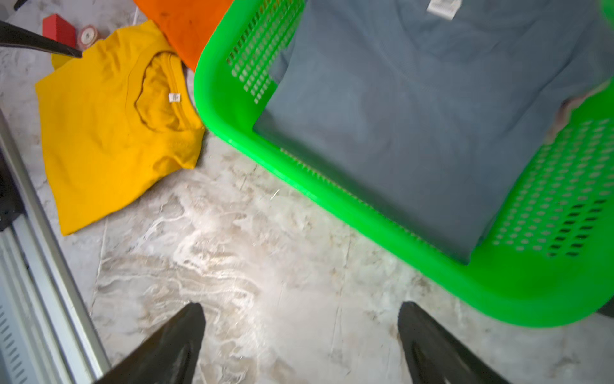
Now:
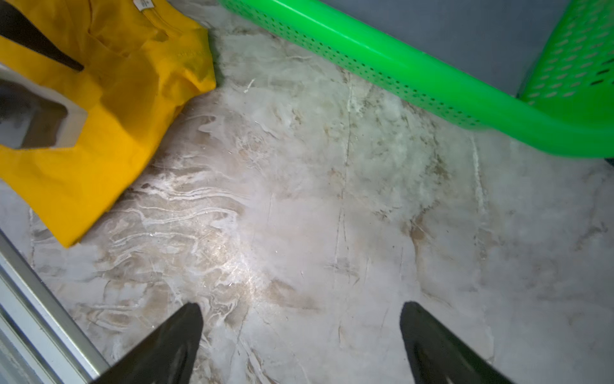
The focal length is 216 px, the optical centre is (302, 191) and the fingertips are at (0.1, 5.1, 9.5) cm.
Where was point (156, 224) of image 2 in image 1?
[190, 295]
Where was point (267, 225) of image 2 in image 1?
[277, 309]
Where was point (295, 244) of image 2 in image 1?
[298, 330]
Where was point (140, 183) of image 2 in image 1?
[182, 258]
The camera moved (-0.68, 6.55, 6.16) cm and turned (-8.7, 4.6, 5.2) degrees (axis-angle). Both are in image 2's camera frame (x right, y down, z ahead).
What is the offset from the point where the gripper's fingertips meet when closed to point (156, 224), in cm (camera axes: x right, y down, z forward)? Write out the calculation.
In image 1: (190, 295)
Lens distortion: small, but non-square pixels can throw off triangulation
Estimated depth ≈ 23.0 cm
Right of the camera = (x − centre x) × depth / focal length = (156 − 302) × 23.0 / 216 = -15.5 cm
Down from the camera = (y − centre y) × depth / focal length = (224 − 191) × 23.0 / 216 = 3.5 cm
Offset = (right, down, depth) − fingertips = (-15.5, 3.5, 23.0) − (0.1, 5.1, 9.5) = (-15.6, -1.6, 13.5) cm
Between the fingers? no
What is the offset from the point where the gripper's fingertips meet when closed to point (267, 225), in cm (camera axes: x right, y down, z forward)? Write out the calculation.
In image 1: (277, 309)
Lens distortion: small, but non-square pixels can throw off triangulation
Estimated depth ≈ 22.0 cm
Right of the camera ≈ -3.6 cm
Down from the camera ≈ 3.2 cm
Offset = (right, down, depth) − fingertips = (-3.6, 3.2, 22.0) − (0.1, 5.1, 9.5) = (-3.7, -1.9, 12.5) cm
Between the fingers? no
